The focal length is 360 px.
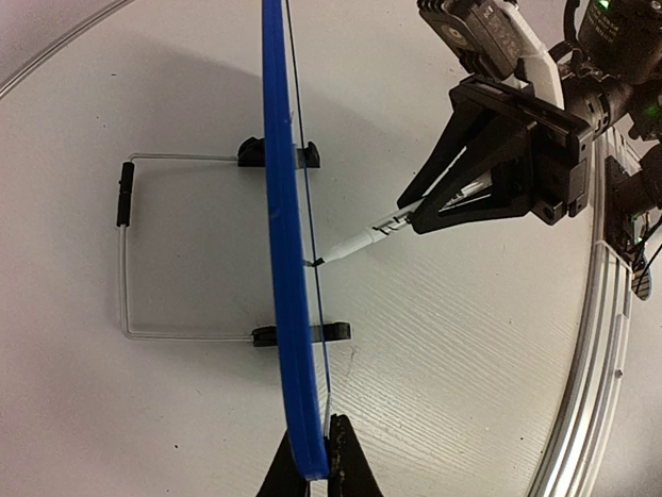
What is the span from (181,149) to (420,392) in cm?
30.0

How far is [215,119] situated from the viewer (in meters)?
0.32

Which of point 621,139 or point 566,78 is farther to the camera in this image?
point 621,139

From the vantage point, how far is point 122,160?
0.925 ft

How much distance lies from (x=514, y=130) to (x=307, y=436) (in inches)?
7.02

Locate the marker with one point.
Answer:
[359,242]

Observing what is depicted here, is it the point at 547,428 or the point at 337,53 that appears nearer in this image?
the point at 547,428

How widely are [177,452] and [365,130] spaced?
343 mm

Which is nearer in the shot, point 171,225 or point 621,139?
point 171,225

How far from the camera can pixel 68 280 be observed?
236 mm

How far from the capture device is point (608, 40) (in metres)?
0.14

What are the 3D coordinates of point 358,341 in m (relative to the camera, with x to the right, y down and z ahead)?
(0.022, 0.075, 0.286)

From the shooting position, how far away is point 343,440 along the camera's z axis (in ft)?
0.25

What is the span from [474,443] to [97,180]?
0.41 m

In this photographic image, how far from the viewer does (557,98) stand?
0.528ft

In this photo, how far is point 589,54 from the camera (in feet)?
0.55

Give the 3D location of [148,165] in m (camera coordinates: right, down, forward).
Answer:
(-0.161, -0.073, 0.287)

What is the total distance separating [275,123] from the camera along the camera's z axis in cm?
6.9

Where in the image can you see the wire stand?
(125, 261)
